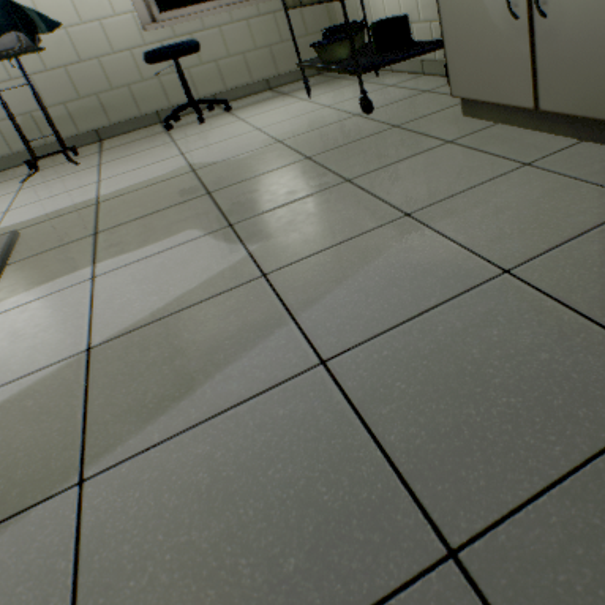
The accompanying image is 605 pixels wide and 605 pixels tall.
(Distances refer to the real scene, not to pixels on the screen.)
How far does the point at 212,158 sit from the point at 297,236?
145 centimetres

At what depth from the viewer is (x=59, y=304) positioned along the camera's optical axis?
1.80 metres

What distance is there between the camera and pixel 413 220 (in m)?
1.56

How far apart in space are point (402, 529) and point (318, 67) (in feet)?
10.2

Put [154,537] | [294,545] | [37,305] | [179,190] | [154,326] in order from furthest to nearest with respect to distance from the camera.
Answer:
[179,190], [37,305], [154,326], [154,537], [294,545]

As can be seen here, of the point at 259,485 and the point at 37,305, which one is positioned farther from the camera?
the point at 37,305

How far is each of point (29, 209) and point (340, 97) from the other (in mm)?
2065

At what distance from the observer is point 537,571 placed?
0.64 metres

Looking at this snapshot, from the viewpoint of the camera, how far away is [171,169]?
9.73ft

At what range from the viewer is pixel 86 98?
4.29 meters

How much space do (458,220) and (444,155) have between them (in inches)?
24.4

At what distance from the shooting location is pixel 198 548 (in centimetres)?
85

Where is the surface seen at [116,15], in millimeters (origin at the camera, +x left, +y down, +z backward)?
(1436, -2282, -4079)

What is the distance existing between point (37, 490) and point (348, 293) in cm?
76

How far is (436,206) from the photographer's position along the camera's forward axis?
160 centimetres

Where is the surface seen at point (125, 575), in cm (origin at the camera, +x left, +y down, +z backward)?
(26, 41, -85)

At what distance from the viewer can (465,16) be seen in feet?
6.45

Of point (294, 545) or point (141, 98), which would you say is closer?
point (294, 545)

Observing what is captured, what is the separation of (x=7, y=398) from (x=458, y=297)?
113 cm

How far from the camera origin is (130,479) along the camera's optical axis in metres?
1.02

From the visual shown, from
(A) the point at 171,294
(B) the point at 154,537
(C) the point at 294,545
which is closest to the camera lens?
(C) the point at 294,545

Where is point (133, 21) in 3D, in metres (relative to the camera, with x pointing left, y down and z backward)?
(1.32, -2.27, -4.13)

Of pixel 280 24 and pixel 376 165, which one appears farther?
pixel 280 24
